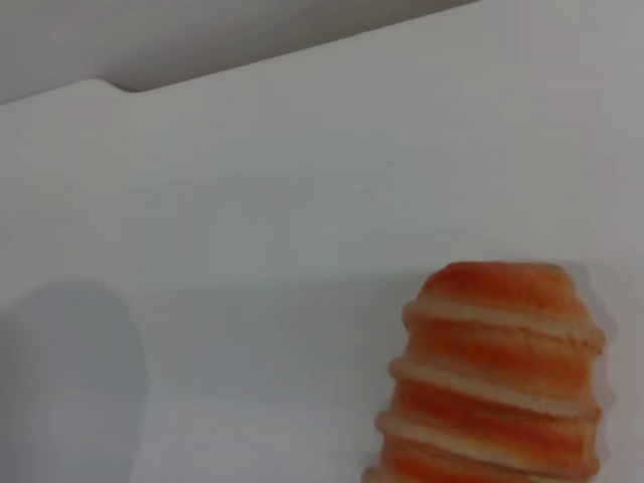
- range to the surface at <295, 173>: 10.4 inches.
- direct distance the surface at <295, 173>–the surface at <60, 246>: 5.6 inches.
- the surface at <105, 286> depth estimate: 11.6 inches.
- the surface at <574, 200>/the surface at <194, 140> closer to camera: The surface at <574, 200>.
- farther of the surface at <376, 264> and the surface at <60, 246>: The surface at <60, 246>.
